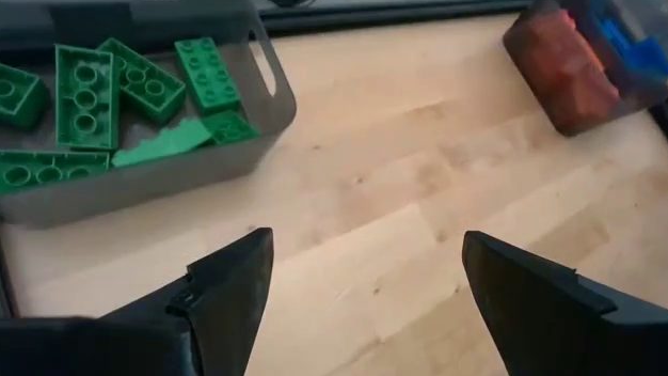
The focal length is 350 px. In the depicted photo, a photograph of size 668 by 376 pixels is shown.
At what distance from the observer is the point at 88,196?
0.21 meters

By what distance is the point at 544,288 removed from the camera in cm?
6.9

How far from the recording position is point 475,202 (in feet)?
1.22

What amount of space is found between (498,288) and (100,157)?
0.25m

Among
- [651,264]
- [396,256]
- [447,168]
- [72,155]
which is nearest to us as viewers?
[72,155]

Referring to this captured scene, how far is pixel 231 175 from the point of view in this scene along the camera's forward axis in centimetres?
27.8

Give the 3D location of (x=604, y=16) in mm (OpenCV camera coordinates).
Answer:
(459, -290, 579)

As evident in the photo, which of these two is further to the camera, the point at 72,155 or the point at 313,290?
the point at 313,290

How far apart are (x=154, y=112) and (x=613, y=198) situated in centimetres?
56.2

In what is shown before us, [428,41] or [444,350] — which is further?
[428,41]

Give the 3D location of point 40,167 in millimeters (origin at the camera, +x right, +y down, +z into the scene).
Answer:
(-191, -13, 224)

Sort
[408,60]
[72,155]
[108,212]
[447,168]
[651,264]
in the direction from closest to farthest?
[72,155], [108,212], [447,168], [408,60], [651,264]

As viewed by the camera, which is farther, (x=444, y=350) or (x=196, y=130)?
(x=444, y=350)

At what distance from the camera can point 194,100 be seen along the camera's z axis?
285mm

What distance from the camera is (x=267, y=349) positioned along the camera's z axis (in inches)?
9.93

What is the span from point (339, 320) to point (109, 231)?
0.18 metres

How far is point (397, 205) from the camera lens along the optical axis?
336mm

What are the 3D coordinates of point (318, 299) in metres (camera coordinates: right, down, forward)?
(-0.012, 0.090, 0.278)

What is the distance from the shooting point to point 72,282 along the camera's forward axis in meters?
0.23

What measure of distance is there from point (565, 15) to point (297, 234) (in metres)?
0.43

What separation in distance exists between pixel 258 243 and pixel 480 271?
2.40 inches

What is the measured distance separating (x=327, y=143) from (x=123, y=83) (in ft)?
0.57

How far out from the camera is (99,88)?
0.24m
